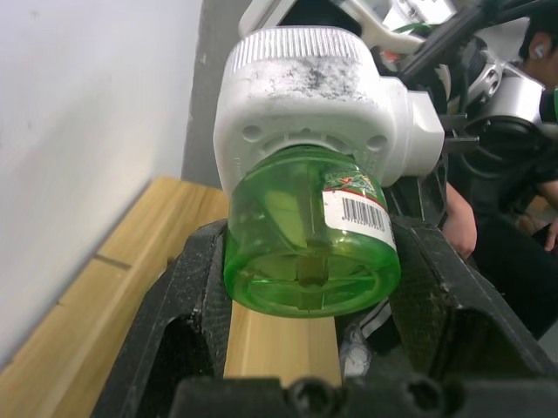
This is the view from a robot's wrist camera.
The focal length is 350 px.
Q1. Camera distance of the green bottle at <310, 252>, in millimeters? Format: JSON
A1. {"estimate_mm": 70}

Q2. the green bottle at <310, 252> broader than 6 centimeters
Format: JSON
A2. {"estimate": false}

